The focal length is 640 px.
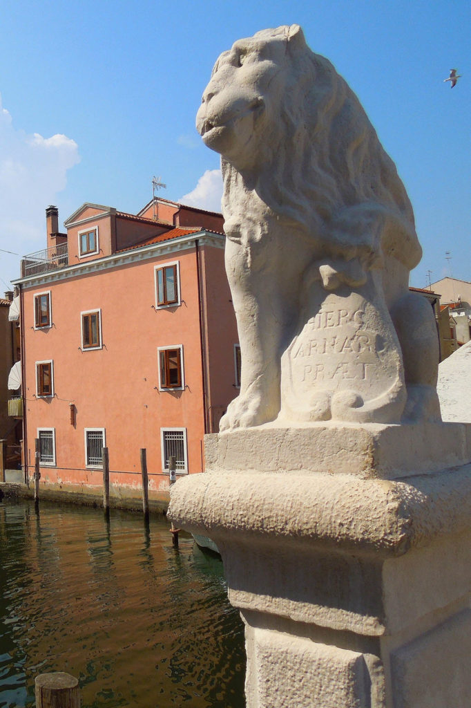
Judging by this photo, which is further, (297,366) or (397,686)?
(297,366)

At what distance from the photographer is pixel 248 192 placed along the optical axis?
2260 mm

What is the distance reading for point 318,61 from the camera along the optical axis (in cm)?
229

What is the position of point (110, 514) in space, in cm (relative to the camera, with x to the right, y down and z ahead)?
(-406, 520, 2073)

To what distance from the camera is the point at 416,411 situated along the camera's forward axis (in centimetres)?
213

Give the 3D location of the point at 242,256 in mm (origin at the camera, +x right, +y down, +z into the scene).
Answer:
(23, -349, 2291)

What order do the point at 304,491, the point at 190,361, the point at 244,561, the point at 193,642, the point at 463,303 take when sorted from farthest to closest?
1. the point at 463,303
2. the point at 190,361
3. the point at 193,642
4. the point at 244,561
5. the point at 304,491

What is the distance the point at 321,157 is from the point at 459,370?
3.90 meters

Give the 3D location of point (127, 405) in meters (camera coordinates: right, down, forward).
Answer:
(-3.63, 1.73, 21.50)

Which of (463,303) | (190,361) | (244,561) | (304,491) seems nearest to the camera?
(304,491)

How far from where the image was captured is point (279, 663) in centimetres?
203

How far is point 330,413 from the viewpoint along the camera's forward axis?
78.6 inches

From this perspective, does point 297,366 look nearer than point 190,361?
Yes

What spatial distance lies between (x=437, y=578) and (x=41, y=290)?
2490cm

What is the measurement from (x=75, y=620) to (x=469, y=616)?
911cm

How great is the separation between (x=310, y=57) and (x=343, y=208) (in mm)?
561

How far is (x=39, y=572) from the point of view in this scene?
13391 mm

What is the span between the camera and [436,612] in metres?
2.09

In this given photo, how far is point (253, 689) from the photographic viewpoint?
84.6 inches

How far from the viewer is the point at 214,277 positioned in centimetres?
1970

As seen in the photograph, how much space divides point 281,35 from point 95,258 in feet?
69.9

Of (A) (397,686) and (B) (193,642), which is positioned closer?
(A) (397,686)

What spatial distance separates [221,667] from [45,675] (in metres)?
5.14
